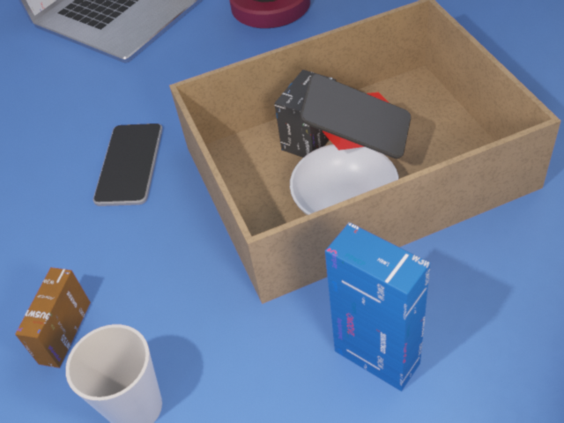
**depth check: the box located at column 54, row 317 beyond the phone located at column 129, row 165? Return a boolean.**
False

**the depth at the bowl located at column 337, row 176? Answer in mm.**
Roughly 951 mm.

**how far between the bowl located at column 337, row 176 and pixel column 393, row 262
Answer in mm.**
About 338 mm apart.

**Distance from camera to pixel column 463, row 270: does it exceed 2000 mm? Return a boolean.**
False

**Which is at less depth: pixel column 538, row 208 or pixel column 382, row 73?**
It's pixel column 538, row 208.

